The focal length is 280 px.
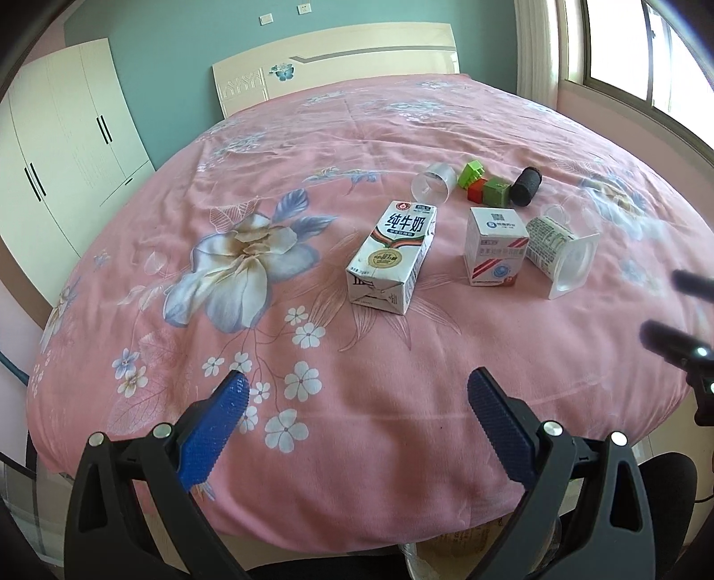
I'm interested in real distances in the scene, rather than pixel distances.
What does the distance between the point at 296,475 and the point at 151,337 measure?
0.24m

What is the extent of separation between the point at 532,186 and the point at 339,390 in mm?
338

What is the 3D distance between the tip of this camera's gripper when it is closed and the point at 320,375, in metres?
0.07

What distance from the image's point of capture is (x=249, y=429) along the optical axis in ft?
0.55

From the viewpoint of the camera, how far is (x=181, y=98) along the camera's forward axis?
4.520 feet

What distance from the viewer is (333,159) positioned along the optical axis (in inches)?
18.03

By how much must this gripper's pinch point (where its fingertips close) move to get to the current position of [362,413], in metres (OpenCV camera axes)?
(0.002, 0.043, 0.038)

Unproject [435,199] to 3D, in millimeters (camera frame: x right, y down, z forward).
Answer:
(94, -121, 317)

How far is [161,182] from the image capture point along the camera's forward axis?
2.285 ft

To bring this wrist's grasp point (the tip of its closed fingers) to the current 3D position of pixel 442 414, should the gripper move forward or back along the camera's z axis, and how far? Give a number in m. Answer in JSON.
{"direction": "forward", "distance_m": 0.029}

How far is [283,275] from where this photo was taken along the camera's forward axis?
0.26 m

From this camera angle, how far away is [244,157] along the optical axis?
0.60 m

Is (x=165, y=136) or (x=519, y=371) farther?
(x=165, y=136)

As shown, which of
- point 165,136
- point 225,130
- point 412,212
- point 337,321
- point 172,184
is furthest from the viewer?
point 165,136

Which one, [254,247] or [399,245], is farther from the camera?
[254,247]

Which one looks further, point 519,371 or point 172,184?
point 172,184

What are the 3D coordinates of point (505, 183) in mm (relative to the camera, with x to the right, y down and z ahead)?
(191, -149, 301)

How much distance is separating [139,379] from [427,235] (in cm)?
33.2

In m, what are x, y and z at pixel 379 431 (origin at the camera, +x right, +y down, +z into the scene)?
(0.013, 0.087, 0.162)

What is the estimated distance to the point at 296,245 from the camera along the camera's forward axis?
294 mm

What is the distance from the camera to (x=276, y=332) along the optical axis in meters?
0.22

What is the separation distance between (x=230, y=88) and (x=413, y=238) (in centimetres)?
210.0

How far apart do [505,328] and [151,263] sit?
1.607 ft

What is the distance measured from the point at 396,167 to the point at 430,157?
0.07 metres

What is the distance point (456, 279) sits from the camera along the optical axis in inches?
9.13

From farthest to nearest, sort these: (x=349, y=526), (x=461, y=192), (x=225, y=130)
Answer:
(x=225, y=130) → (x=461, y=192) → (x=349, y=526)

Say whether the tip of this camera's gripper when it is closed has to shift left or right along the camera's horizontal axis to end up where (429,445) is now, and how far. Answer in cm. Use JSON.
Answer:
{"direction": "right", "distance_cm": 4.4}
